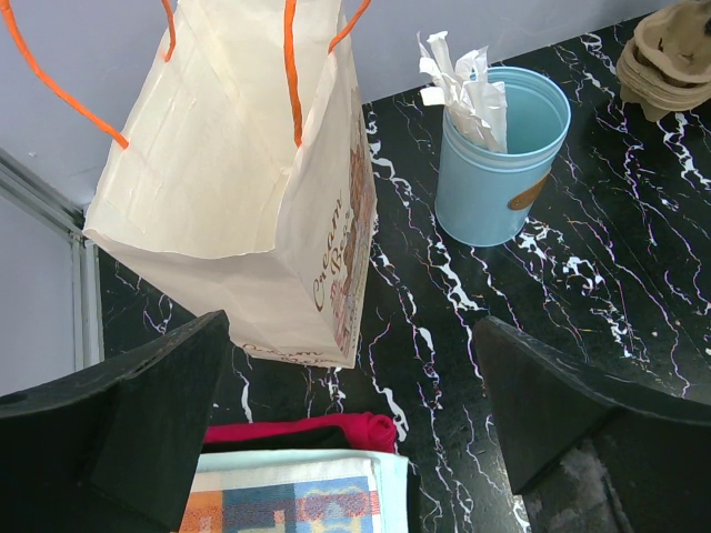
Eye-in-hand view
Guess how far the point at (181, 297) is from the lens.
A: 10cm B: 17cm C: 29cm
C: 29cm
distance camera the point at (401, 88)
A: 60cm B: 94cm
A: 60cm
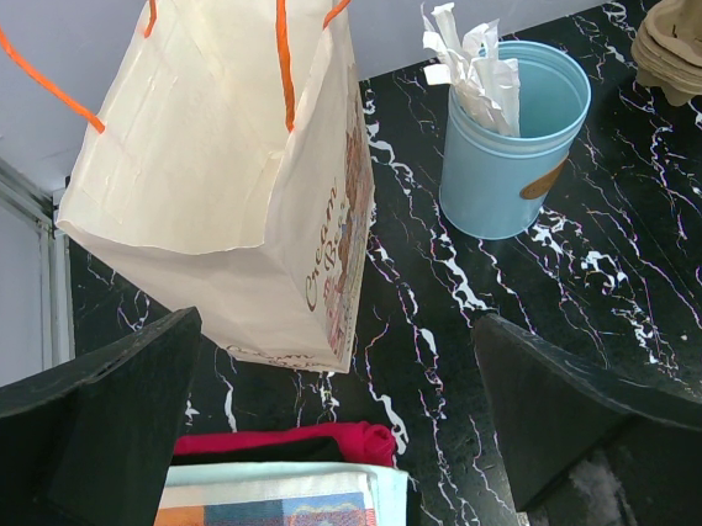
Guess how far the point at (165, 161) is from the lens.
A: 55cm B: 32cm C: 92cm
B: 32cm
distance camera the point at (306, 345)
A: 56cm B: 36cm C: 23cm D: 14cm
B: 36cm
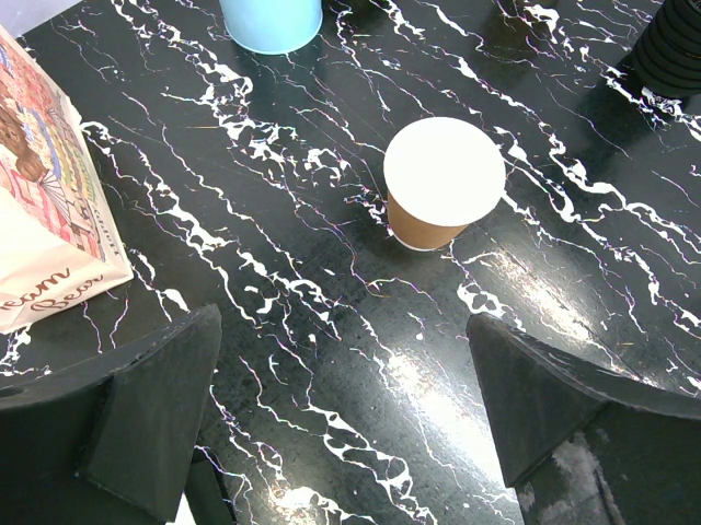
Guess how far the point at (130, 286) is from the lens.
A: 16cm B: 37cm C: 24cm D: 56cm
B: 37cm
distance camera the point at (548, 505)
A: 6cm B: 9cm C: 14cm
B: 9cm
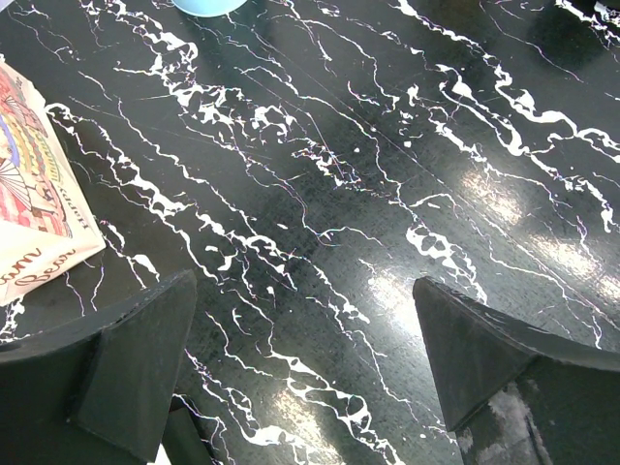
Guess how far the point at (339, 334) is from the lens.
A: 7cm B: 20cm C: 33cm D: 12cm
C: 33cm
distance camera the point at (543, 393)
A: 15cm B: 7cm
B: 7cm
